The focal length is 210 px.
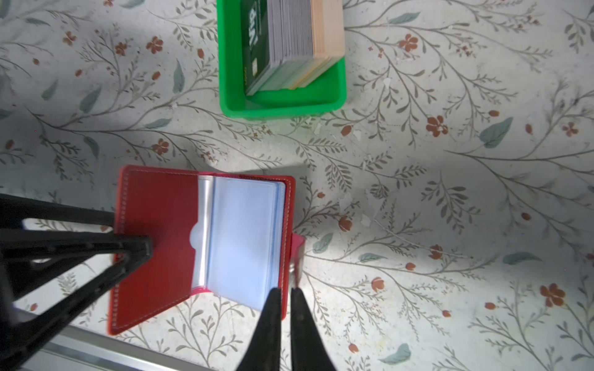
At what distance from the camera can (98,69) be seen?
0.690 ft

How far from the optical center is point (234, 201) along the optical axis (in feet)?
0.595

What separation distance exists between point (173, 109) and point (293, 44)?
130 millimetres

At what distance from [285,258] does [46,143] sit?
10.45 inches

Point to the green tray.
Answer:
(282, 102)

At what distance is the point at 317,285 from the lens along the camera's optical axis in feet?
0.618

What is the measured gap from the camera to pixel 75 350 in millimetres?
203

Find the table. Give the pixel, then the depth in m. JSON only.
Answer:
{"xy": [450, 192], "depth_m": 0.183}

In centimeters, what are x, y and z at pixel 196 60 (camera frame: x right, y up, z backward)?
(-8.8, 11.0, -20.3)

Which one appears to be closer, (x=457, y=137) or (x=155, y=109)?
(x=457, y=137)

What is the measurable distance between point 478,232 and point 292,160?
6.80 inches

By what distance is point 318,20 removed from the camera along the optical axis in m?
0.149

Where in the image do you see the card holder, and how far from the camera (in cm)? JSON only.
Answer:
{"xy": [161, 240], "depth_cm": 15.6}

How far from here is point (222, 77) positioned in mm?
158

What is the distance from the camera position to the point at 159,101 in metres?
0.205

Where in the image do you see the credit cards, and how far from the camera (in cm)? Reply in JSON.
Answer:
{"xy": [290, 42], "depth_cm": 15.0}

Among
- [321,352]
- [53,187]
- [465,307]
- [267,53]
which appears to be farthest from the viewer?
[53,187]

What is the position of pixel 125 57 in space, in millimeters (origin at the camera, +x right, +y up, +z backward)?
(-162, 117, -209)

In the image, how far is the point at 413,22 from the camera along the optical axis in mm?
191

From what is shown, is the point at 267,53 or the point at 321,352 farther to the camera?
the point at 267,53

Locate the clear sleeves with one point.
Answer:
(245,237)

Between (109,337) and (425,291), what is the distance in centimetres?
29.8
